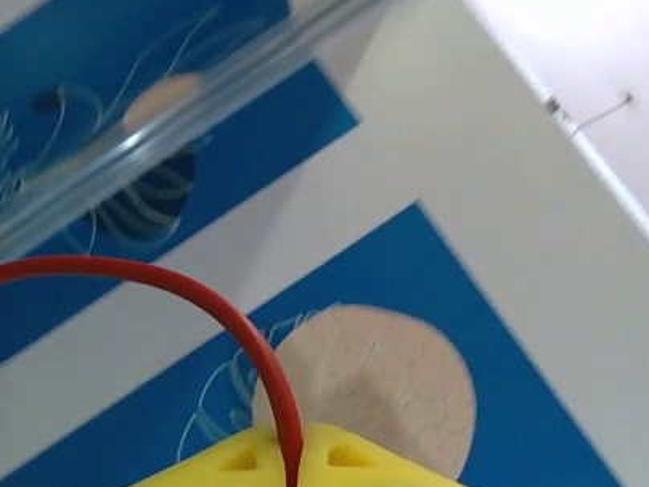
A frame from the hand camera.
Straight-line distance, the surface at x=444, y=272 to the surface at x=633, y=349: 216 mm.
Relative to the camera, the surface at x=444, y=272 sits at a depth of 719 mm.
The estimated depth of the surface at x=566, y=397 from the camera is 698 mm.
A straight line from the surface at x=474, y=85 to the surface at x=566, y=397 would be 362 mm long.
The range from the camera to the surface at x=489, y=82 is 742 mm.
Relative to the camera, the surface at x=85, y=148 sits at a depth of 692 mm.
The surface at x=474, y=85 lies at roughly 742 mm from the camera.
